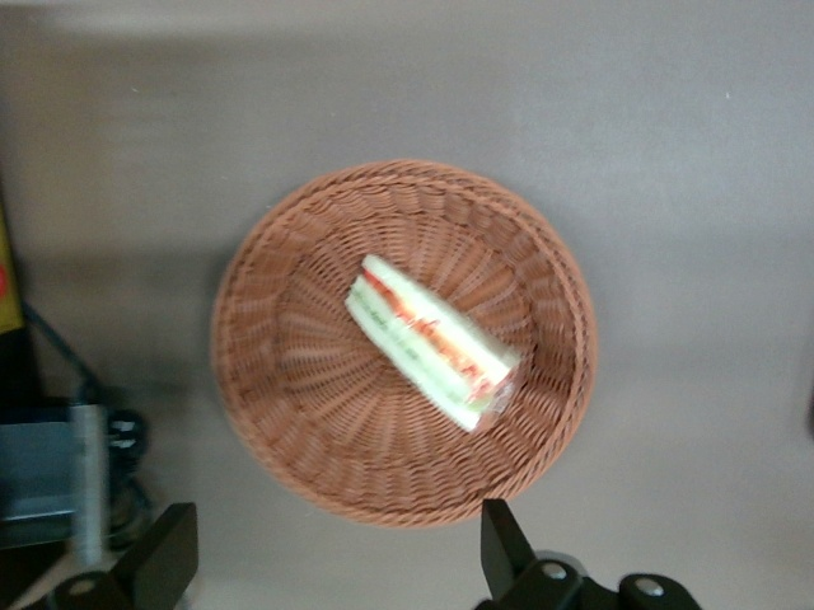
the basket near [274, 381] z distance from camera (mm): 418
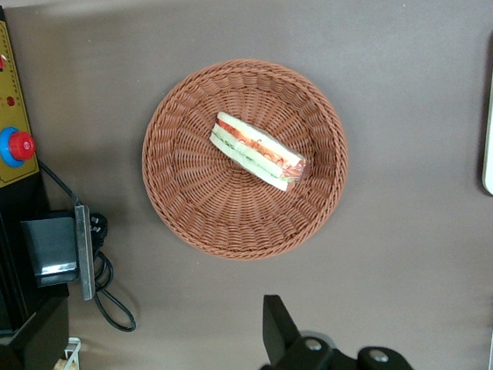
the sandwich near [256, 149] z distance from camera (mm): 438
